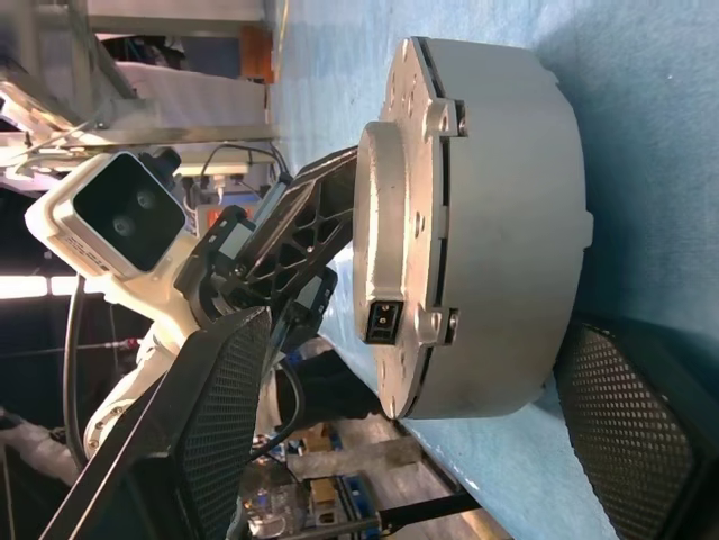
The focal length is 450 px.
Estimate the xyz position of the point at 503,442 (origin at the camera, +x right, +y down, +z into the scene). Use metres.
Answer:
(0.049, 0.056, 0.144)

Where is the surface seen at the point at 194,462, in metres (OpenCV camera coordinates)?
(-0.023, 0.027, 0.062)

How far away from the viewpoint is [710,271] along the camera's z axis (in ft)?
0.252

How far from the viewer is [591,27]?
96 mm

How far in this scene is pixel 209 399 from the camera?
0.068 metres

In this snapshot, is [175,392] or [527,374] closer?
[175,392]

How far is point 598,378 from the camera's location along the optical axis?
0.076 m

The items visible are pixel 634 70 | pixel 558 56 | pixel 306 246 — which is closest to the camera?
pixel 634 70

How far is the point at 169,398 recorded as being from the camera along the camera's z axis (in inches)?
2.56

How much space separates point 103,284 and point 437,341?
14.8cm

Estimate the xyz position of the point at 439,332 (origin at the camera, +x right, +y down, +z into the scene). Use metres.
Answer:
(0.015, 0.011, 0.080)

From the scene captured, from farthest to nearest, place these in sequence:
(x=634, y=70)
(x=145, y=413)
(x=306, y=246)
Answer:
(x=306, y=246)
(x=634, y=70)
(x=145, y=413)

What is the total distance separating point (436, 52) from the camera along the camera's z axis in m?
0.088

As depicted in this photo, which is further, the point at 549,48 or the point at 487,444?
the point at 487,444

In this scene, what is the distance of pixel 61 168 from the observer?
865 millimetres

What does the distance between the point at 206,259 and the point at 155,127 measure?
776mm

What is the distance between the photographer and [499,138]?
0.249 feet

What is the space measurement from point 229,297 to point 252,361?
7.8 cm

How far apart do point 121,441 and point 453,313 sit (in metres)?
0.056

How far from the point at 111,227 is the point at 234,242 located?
0.047 metres

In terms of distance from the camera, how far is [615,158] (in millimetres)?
92

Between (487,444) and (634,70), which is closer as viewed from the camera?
(634,70)

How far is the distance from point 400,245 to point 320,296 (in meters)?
0.108
